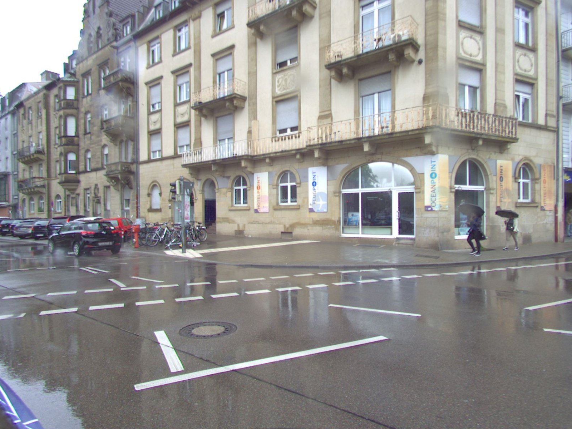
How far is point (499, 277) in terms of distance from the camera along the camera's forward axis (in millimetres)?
15811

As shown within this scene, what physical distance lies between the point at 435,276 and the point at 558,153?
33.7 feet

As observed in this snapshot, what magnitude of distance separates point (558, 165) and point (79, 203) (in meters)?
38.5

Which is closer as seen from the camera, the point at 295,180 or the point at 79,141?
the point at 295,180

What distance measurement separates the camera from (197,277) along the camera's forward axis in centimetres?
2351

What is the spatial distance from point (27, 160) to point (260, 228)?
36.5 m

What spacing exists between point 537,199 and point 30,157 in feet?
158

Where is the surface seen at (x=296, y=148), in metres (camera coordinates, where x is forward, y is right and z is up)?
(18.02, 0.51, 3.22)

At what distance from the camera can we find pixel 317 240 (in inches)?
703

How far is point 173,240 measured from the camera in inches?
649

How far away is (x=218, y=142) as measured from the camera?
22959 millimetres

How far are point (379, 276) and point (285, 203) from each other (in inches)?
248

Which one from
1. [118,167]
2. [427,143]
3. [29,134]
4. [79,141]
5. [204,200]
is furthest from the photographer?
[29,134]

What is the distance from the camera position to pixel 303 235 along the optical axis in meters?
18.4

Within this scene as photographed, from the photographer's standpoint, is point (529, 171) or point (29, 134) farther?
point (29, 134)

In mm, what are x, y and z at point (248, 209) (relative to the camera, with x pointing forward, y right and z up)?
(20820, -2212, 276)

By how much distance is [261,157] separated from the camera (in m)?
19.6

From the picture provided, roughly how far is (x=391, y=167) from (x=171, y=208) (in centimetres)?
1660

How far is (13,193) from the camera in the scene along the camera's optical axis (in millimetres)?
49758

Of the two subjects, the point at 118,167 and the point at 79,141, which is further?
the point at 79,141

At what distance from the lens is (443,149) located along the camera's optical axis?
14.4m

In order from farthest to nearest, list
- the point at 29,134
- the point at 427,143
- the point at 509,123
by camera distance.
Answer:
the point at 29,134 > the point at 509,123 > the point at 427,143

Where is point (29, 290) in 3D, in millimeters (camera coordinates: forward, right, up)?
(7499, -5409, -1561)
